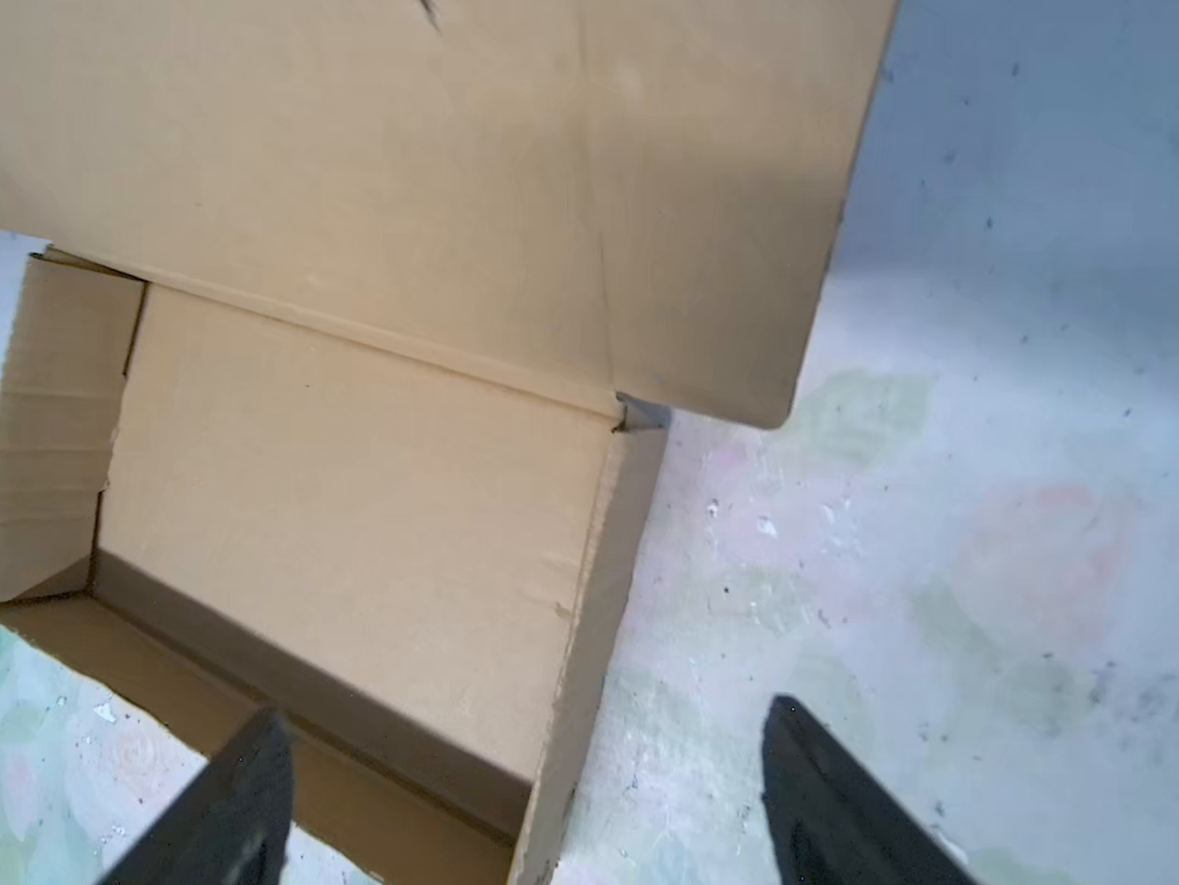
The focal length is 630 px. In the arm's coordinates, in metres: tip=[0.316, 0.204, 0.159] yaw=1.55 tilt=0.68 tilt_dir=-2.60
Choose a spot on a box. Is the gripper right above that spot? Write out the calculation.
Box: pixel (411, 73)
Spot straight below the gripper: (672, 559)
Gap right in the picture ≈ -0.022 m
Gap up in the picture ≈ 0.105 m
Picture right, in the arm's axes = (cos(yaw), sin(yaw)) = (cos(1.55), sin(1.55)) = (0.021, 1.000)
Picture up, in the arm's axes = (-sin(yaw), cos(yaw)) = (-1.000, 0.021)
Move = gap right × picture right + gap up × picture up = -0.022 × (0.021, 1.000) + 0.105 × (-1.000, 0.021) = (-0.105, -0.020) m
New position = tip + move = (0.316, 0.204) + (-0.105, -0.020) = (0.211, 0.184) m
Distance to move = √((-0.105)² + (-0.020)²) = 0.107 m
Lined up (within 0.02 m)? 0.107 ≥ 0.02, so no
